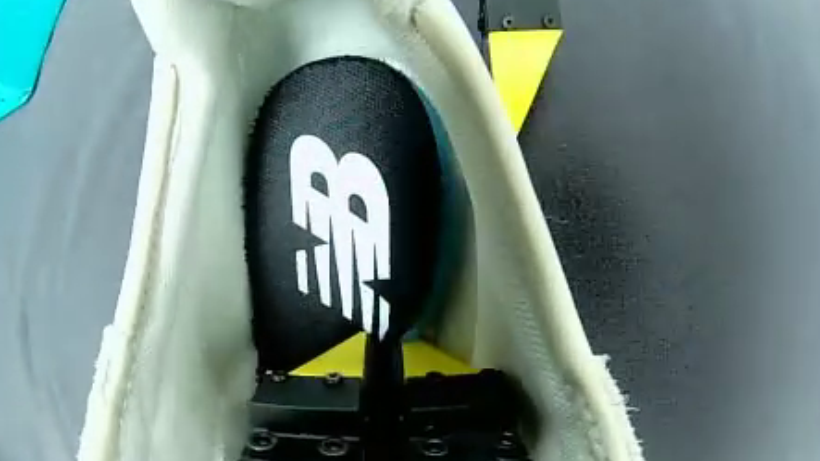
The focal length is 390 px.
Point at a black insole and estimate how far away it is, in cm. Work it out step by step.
Pixel: (341, 165)
Endpoints: (245, 213), (439, 213)
Span in the image = 439 - 245 = 194 px
True span ≈ 5.4 cm
Distance = focal length * true span / span in the image = 390 * 5.4 / 194 = 10.9 cm
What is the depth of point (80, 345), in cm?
16.5
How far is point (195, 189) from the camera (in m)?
0.079
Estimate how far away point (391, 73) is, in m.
0.097
